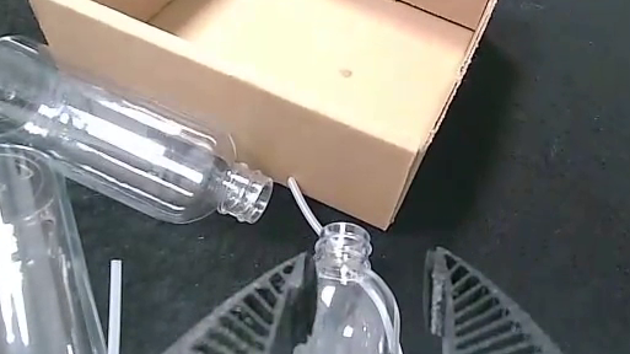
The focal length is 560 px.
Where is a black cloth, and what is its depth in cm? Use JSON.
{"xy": [592, 172], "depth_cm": 25.0}
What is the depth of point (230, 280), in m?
0.194
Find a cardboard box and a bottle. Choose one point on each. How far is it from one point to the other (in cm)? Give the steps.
Cardboard box: at (308, 19), depth: about 27.6 cm
Bottle: at (147, 157), depth: about 18.7 cm
Difference across the image: about 8.4 cm
Depth difference = 27.6 - 18.7 = 8.9 cm
Total distance = sqrt(difference across the image^2 + depth difference^2) = sqrt(8.4^2 + 8.9^2) = 12.2 cm
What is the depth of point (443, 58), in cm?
27.4
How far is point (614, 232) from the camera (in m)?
0.234
